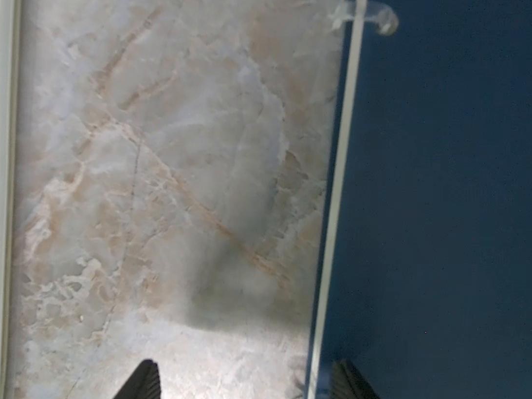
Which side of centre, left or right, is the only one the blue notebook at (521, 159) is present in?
right
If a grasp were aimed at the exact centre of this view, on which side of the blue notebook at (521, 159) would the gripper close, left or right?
left
